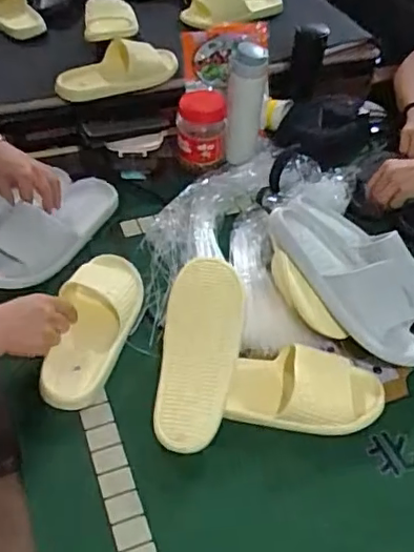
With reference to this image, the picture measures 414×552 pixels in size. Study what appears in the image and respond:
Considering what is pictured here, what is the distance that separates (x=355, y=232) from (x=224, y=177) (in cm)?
25.4

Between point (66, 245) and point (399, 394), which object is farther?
point (66, 245)

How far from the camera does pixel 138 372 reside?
789mm

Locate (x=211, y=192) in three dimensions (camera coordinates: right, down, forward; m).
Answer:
(0.008, -0.139, 0.998)

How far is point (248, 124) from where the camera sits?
3.647 ft

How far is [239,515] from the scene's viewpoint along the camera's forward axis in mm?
689

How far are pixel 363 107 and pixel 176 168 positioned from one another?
1.284 ft

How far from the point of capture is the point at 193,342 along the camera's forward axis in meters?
0.79

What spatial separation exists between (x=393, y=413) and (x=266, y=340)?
18.5 centimetres

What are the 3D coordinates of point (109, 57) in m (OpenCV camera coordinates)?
(-0.184, -0.413, 1.111)

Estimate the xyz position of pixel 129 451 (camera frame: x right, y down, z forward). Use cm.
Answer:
(-9.3, 21.1, 73.0)

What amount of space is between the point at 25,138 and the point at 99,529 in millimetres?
698

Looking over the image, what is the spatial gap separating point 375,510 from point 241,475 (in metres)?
0.16

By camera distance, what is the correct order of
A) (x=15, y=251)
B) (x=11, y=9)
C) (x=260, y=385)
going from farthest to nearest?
(x=11, y=9)
(x=15, y=251)
(x=260, y=385)

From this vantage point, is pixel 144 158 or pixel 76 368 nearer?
pixel 76 368

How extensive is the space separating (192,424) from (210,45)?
0.73 meters

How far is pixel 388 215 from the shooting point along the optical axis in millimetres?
1002

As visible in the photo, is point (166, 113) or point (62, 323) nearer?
point (62, 323)

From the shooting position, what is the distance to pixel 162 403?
0.76 metres

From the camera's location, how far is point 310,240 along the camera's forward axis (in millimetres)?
872

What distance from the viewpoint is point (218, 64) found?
3.687ft

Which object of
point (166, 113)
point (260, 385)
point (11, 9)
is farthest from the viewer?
point (11, 9)

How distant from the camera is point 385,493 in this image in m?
0.72
